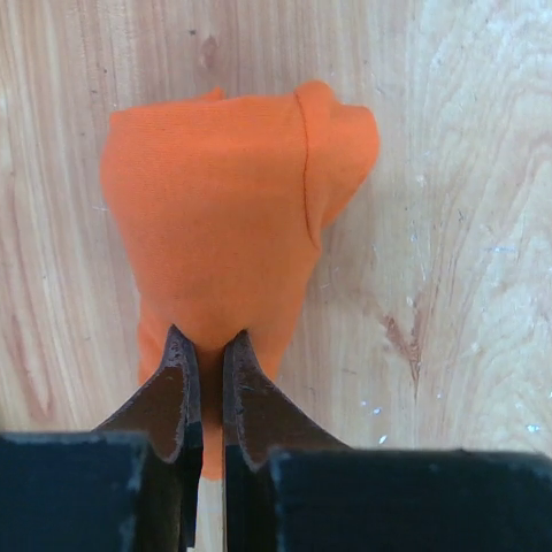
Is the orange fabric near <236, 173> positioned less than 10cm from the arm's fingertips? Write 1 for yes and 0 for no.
1
